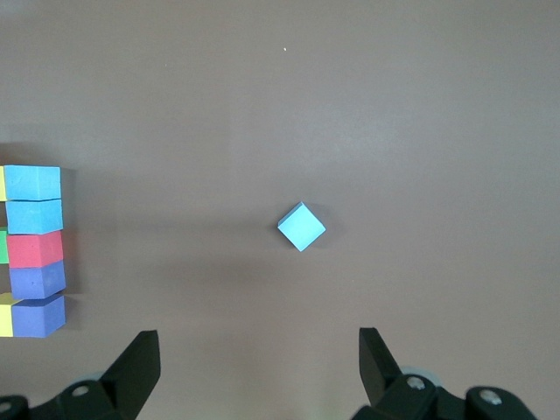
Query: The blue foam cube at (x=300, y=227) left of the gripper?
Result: no
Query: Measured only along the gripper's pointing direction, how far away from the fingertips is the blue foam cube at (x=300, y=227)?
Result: 16.8in
